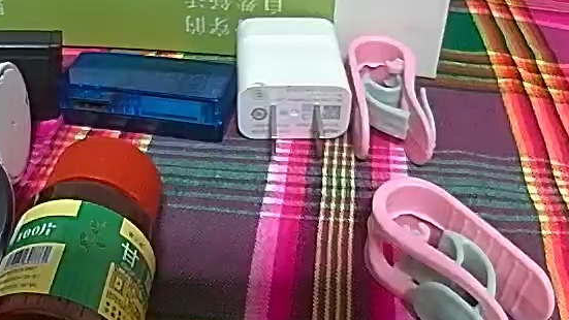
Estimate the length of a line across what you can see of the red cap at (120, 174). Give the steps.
Physical span: about 2.4 cm
Edge pixels: (61, 154), (161, 189)
Apparent span = sqrt((161 - 61)^2 + (189 - 154)^2) = 106 px
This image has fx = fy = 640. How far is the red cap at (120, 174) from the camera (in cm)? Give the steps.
Distance from the camera = focal length * physical span / apparent span = 640 * 2.4 / 106 = 14.5 cm
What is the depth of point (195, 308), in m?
0.14
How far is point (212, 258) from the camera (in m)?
0.15
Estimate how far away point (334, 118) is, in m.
0.18
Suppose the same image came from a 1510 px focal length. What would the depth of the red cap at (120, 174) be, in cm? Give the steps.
Distance from the camera = focal length * physical span / apparent span = 1510 * 2.4 / 106 = 34.2 cm
